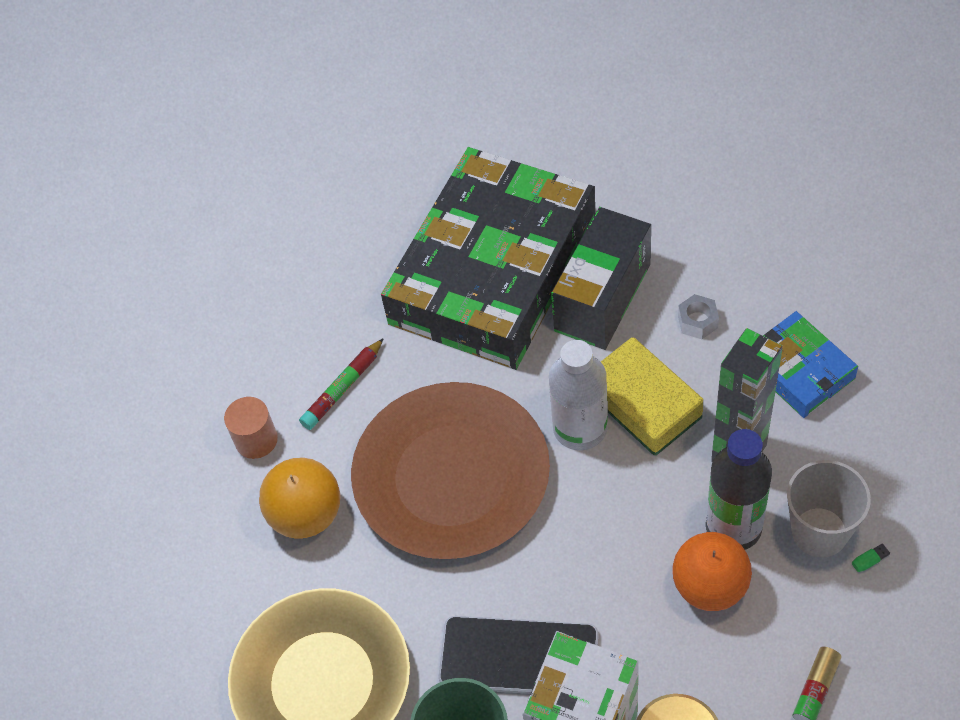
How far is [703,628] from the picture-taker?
141.7 centimetres

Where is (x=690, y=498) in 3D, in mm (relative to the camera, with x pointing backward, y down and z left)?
(-1489, 136, -207)

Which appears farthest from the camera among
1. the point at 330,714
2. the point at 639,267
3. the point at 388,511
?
the point at 639,267

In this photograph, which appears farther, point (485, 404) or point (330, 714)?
point (485, 404)

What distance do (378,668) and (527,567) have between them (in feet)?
0.57

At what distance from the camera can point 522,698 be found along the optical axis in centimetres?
139.5

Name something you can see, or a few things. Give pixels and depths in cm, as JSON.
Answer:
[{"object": "battery", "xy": [817, 684], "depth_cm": 135.8}]

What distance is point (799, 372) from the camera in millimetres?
1524

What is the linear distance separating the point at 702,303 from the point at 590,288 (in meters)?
0.13

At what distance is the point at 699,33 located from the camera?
1814mm

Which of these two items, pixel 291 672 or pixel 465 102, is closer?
pixel 291 672

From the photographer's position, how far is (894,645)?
1393mm

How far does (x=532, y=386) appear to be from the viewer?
61.88 inches

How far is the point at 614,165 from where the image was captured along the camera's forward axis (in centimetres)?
171.8

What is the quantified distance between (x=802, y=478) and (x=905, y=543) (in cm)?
12.4

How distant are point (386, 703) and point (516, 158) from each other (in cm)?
65.9

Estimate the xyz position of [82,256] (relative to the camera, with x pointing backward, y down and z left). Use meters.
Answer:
(-1.711, -0.117, 0.449)

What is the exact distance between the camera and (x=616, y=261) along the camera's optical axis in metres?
1.56
